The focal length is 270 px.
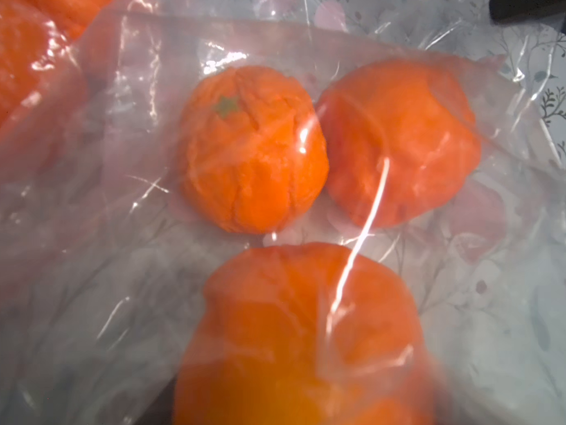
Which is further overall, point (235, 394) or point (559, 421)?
point (559, 421)

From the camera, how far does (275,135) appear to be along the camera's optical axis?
0.10 meters

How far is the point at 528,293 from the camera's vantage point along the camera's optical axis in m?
0.14

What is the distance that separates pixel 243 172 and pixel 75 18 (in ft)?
0.30

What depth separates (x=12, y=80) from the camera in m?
0.10

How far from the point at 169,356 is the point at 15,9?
0.426 ft

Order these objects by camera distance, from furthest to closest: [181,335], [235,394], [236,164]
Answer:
[181,335] > [236,164] > [235,394]

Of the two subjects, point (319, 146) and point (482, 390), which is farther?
point (482, 390)

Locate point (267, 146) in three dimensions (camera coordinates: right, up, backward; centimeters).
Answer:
(-0.5, 2.1, -9.5)

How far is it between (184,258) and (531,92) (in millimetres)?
283

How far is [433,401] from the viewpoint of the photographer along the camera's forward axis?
69 mm

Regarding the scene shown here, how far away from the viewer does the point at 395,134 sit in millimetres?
100

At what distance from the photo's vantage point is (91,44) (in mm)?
119

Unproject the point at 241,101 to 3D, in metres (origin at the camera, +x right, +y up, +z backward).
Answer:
(-0.015, 0.038, -0.102)

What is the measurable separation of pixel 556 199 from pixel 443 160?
0.14m

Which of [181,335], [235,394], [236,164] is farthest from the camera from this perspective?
[181,335]

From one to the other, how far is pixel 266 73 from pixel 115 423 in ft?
0.45

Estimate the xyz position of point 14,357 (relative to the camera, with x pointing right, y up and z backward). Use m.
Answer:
(-0.101, -0.051, -0.113)

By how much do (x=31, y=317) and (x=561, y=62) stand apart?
1.339 ft

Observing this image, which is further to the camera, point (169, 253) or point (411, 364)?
point (169, 253)

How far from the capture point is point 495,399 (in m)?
0.12

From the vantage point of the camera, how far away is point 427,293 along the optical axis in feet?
0.45

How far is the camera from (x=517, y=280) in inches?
5.76
